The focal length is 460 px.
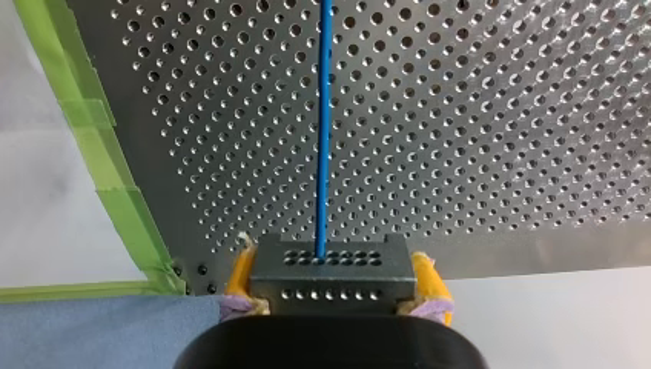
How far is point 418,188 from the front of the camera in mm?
423

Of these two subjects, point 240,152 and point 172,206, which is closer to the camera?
point 240,152

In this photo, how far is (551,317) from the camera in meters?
0.52

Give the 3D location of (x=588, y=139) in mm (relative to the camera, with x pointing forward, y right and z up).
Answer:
(386, 217, 48)

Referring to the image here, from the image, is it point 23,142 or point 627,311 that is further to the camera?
point 627,311

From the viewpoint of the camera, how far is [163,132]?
15.95 inches

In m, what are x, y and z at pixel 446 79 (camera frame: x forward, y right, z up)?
(0.362, 0.093, 0.092)

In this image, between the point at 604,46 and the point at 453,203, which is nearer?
the point at 604,46

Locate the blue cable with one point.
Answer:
(323, 122)

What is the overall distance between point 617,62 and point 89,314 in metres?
0.64

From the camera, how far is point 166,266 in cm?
50.4

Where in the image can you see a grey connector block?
(329, 285)

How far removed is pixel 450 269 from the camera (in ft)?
1.58

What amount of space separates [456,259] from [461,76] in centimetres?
19.7

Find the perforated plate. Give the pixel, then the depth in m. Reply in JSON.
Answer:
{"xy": [498, 139], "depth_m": 0.391}

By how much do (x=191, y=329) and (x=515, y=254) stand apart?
417mm

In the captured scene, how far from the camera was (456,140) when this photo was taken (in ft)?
1.28

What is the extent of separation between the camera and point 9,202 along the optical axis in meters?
0.47

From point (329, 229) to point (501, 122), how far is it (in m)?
0.19

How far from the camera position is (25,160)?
43.5 cm
